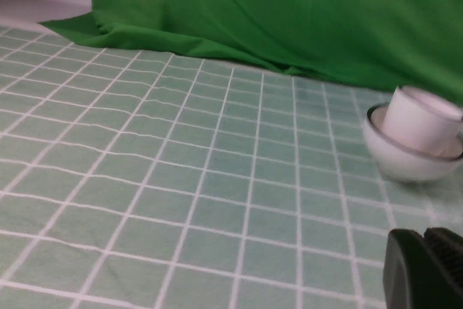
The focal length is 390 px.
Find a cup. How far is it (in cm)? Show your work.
Pixel: (424, 119)
Endpoints: (388, 107), (456, 135)
Size in pixels = √((456 - 388)² + (135 - 107)²) = 74 px
True size ≈ 7.3 cm
Depth = focal length · true size / size in pixels = 390 · 7.3 / 74 = 38.5 cm
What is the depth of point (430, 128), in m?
0.388
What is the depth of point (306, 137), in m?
0.465
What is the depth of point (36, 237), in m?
0.271
